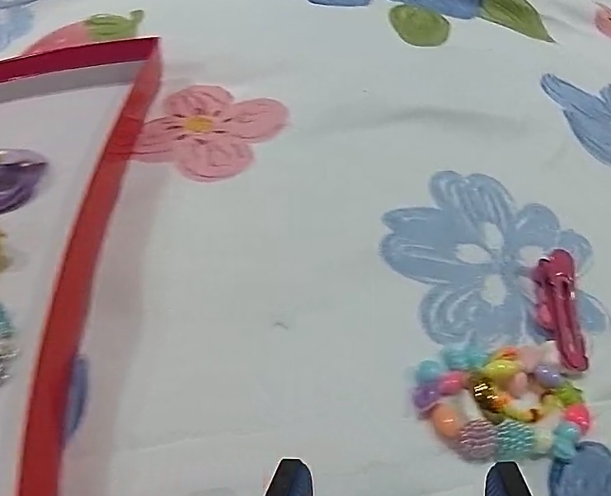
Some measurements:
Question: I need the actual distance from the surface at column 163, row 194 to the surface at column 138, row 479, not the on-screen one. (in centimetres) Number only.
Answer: 12.7

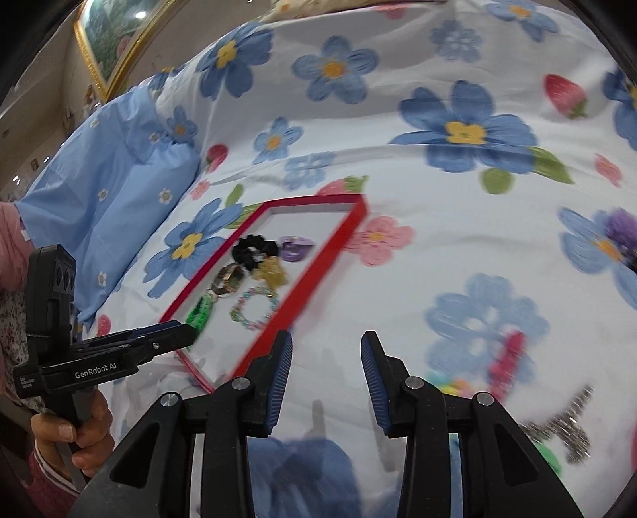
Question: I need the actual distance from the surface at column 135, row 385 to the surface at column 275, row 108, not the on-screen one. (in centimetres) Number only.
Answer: 61.2

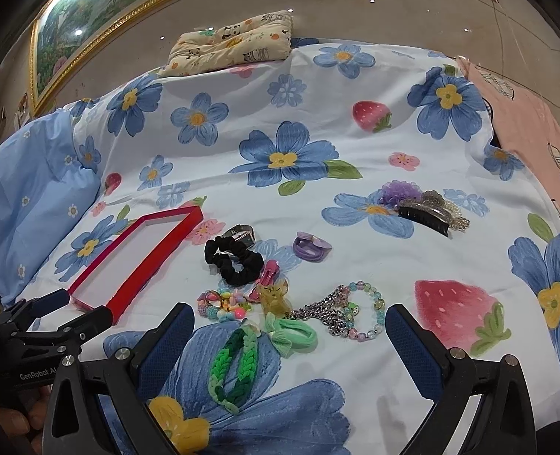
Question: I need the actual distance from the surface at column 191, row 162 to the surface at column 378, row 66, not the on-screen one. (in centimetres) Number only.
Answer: 63.9

